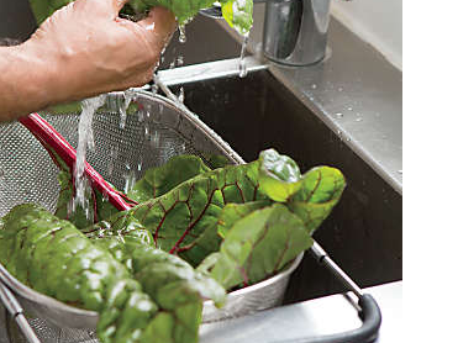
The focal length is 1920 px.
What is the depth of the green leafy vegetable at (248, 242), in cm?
97.7
